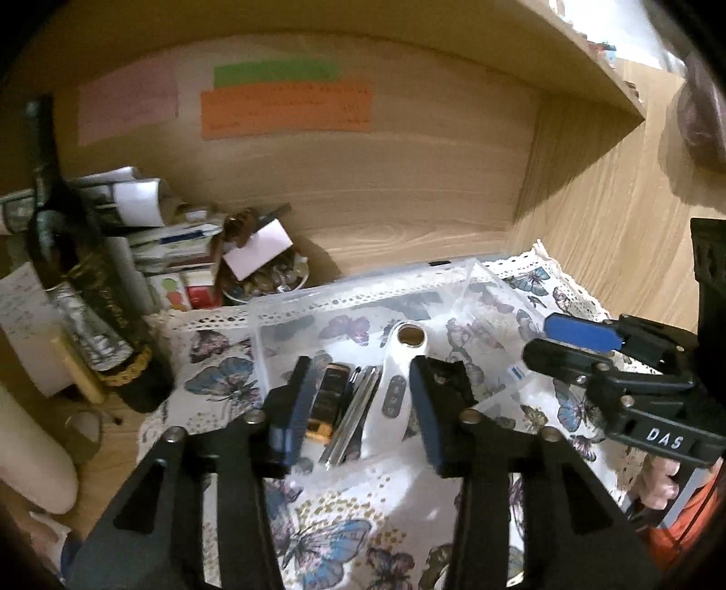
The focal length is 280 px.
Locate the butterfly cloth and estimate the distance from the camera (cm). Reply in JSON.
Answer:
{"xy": [317, 521], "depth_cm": 14.7}

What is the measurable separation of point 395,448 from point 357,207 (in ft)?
1.03

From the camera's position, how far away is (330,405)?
0.22 meters

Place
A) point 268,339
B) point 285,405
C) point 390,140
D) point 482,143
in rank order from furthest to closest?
point 482,143
point 390,140
point 268,339
point 285,405

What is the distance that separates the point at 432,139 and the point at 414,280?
209 mm

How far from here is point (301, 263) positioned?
1.064ft

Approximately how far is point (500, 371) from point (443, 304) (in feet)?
0.40

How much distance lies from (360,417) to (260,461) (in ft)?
0.52

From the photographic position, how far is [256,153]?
11.06 inches

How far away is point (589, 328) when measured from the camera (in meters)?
0.13

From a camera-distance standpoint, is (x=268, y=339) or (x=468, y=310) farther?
(x=468, y=310)

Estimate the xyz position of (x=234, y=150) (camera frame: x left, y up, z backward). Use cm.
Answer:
(15.0, 16.5, -26.9)

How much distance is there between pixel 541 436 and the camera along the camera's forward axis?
0.214ft

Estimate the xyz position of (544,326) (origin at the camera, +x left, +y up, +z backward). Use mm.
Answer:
(-126, -23, -163)

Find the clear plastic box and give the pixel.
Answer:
(488,282)

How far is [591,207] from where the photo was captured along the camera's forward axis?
1.028 feet

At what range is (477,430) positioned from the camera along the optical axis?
0.07 meters

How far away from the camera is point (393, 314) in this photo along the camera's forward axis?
33.7 centimetres

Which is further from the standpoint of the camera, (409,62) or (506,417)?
(409,62)
